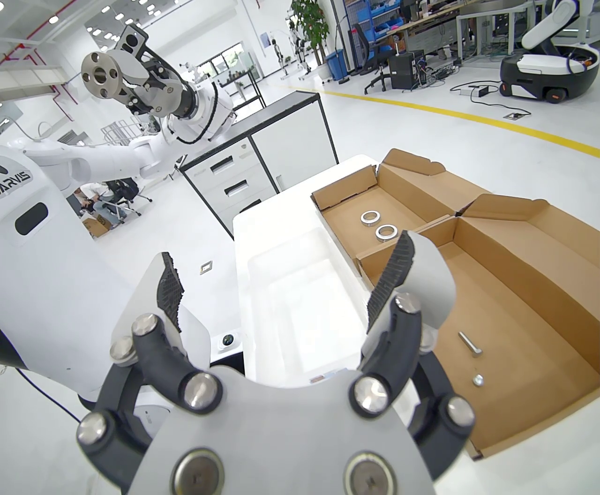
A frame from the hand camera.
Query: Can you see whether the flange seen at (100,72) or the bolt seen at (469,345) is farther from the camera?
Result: the bolt
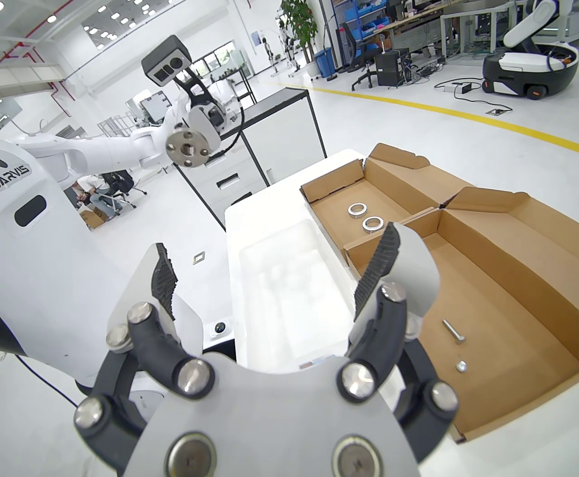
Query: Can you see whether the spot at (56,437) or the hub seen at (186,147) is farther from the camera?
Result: the spot at (56,437)
